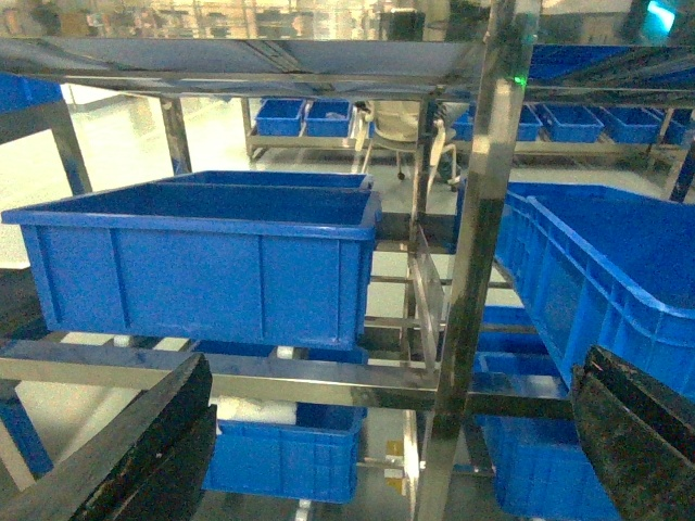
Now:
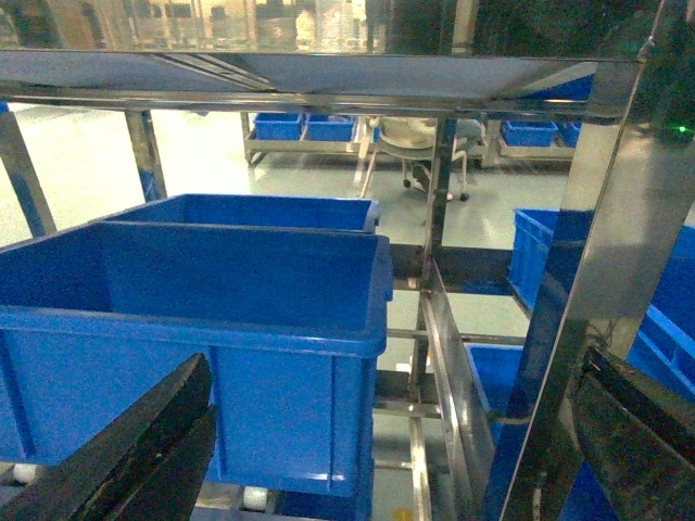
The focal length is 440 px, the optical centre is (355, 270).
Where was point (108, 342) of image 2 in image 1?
[186, 236]
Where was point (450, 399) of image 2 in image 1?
[427, 316]
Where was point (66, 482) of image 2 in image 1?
on the gripper
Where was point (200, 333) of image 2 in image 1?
[251, 225]
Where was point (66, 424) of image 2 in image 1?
[151, 302]
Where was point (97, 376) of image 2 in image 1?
[176, 262]
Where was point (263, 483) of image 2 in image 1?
[289, 341]
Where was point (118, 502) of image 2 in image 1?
on the gripper
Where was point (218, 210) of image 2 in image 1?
[235, 182]
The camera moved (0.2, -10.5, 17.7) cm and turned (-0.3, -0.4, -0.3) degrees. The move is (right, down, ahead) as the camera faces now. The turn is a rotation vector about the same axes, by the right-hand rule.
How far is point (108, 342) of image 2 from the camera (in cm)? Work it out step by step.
Same point in image 1: (186, 236)
Lens distortion: small
Corrected for the turn = (186, 236) rotated by (0.3, 0.4, 0.3) degrees = (190, 233)
Shift in y = 233 - 342 = -109 px
Pixels from centre = 233 - 270 = -37 px
Depth = (focal length * move down - pixels from centre * move ahead) / shift = (440 * (-10.5) - (-37) * 17.7) / (-109) = (-4620 - (-654.9)) / (-109) = -3965.1 / (-109) = 36.4 cm
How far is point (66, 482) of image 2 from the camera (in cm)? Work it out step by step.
Same point in image 1: it moves with the camera, so can't triangulate
Estimated depth ≈ 6.5 cm
